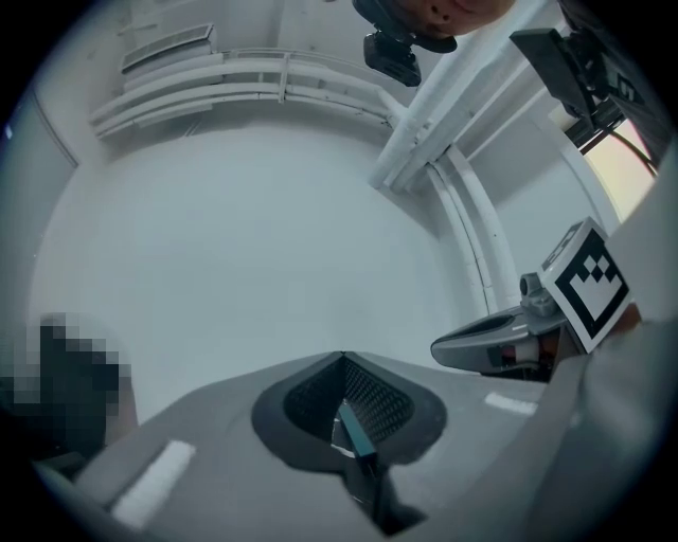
**dist pixel (x=310, y=202) to pixel (x=457, y=213) in mm?**
861

**how far is pixel (x=262, y=351) from the white wall at pixel (x=265, y=234) in real life
[mm]**
551

**How far back from the lens is pixel (x=280, y=151) in mm?**
951

